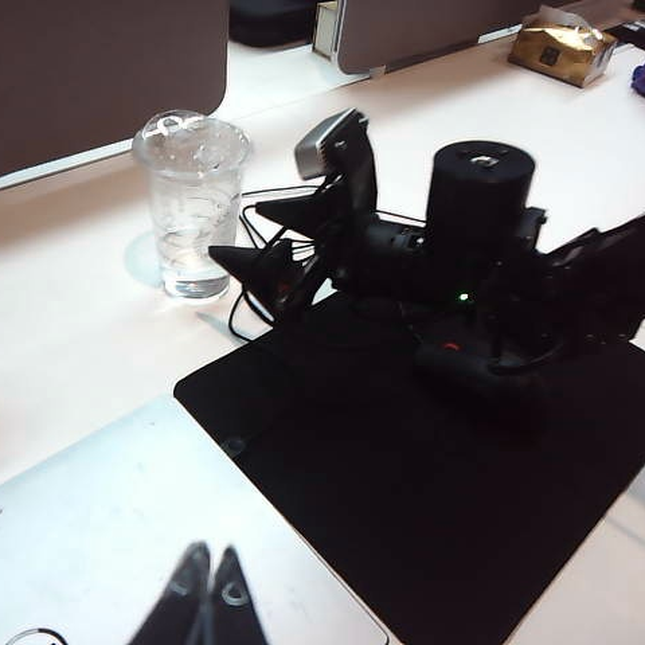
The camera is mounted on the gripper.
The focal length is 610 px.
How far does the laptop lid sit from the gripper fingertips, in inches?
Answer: approx. 12.6 in
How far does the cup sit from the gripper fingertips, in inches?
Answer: approx. 16.1 in
